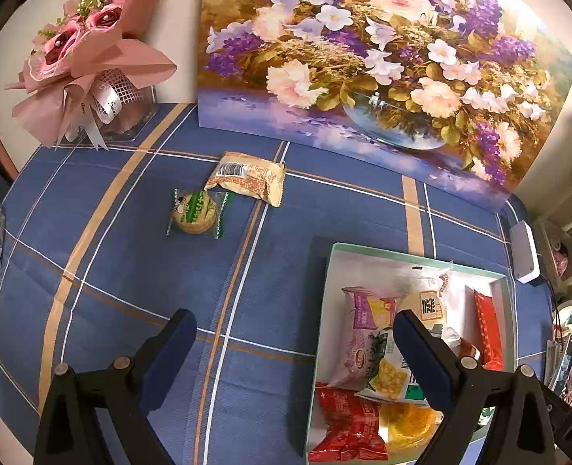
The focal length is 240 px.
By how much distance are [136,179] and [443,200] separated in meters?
0.487

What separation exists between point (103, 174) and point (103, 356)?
0.277m

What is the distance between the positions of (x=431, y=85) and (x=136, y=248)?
17.17 inches

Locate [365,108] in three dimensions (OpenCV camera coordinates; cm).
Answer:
(11.1, -17.7, 29.8)

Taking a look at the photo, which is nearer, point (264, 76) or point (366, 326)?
point (366, 326)

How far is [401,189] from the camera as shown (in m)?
0.342

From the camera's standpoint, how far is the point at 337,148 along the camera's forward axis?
0.356 metres

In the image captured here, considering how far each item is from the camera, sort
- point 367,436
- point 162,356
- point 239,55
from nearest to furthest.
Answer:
point 162,356 → point 367,436 → point 239,55

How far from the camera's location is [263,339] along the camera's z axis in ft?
0.720

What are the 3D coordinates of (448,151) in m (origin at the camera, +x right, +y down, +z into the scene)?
(0.255, -0.131, 0.304)

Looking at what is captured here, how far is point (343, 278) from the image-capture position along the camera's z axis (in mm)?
254

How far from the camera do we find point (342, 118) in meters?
0.319

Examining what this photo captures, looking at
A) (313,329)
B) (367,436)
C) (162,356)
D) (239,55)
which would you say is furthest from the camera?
(239,55)

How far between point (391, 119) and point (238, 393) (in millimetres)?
388

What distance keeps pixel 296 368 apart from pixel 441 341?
168 mm

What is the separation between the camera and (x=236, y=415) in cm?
17.7

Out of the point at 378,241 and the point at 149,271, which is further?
the point at 378,241

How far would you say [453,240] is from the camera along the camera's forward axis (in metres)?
0.305

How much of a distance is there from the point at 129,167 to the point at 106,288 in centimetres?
19.6

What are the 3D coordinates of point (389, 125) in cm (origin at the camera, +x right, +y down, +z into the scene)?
(14.9, -15.8, 30.7)

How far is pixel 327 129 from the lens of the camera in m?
0.337

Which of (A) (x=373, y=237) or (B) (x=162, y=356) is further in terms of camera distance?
(A) (x=373, y=237)

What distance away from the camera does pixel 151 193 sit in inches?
11.54
